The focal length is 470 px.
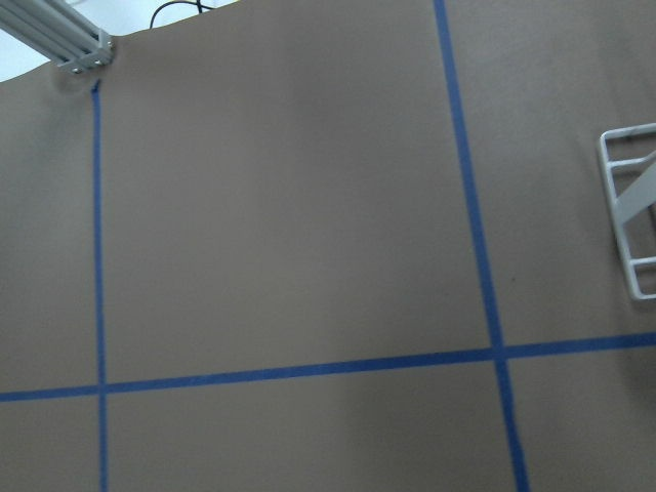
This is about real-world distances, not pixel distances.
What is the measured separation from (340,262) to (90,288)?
28.6 centimetres

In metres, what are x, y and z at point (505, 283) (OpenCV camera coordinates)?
(0.143, 0.032, 0.384)

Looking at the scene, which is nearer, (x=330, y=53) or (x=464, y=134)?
(x=464, y=134)

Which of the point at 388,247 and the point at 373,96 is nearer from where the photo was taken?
the point at 388,247

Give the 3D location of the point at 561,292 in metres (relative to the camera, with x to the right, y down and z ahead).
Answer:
(0.181, 0.038, 0.371)

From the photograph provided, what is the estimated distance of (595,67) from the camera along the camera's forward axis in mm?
391

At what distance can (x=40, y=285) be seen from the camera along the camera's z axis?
1.775ft

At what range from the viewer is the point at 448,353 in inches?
15.31

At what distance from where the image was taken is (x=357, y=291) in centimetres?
42.2

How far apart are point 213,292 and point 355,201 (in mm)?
166

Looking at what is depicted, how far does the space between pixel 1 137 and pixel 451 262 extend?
1.907 ft

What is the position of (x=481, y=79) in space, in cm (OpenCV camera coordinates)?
(13.5, -14.6, 42.0)

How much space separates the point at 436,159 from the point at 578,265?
145 mm

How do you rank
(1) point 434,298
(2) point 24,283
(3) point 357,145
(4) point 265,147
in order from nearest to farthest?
(1) point 434,298 → (3) point 357,145 → (4) point 265,147 → (2) point 24,283

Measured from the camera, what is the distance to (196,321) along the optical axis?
468 mm

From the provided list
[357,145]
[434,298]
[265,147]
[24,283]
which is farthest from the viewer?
[24,283]

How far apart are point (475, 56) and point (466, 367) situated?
272mm

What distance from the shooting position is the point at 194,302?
473 mm

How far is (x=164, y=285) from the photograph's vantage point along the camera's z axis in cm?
48.7

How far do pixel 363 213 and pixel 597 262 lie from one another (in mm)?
193

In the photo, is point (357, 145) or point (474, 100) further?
point (357, 145)

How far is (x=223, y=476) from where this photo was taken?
432 millimetres

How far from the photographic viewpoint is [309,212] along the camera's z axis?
17.72 inches
